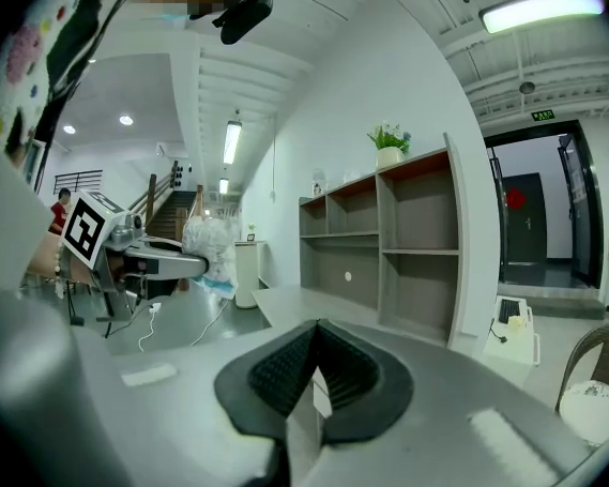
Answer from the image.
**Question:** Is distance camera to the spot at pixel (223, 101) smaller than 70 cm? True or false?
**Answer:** false

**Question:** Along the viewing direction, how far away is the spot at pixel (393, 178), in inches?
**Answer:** 21.3 in

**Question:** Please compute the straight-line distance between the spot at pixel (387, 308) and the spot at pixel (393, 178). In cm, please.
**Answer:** 50.6 cm

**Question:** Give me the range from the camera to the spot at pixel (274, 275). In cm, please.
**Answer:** 203.0 cm

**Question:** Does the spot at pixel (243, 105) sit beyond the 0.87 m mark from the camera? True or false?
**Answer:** true

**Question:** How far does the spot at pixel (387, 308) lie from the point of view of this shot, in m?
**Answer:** 0.545 m

